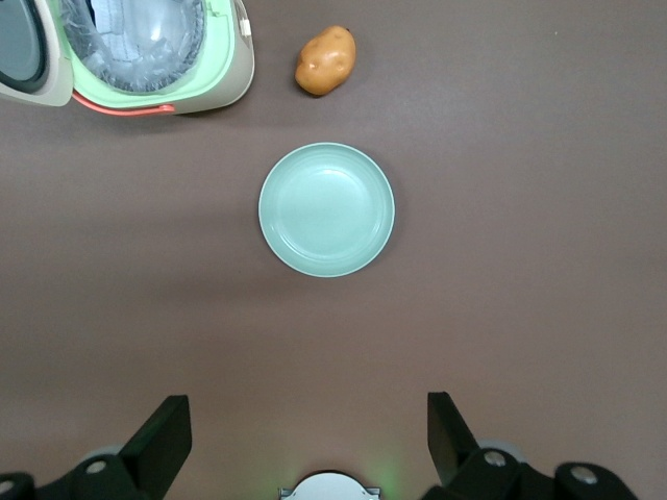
### Which side of the frame should the arm head for if it wants to touch the rice cooker: left or right?
left

### To reach the brown potato starting at the rice cooker, which would be the wrong way to move in the image, right or left?
left

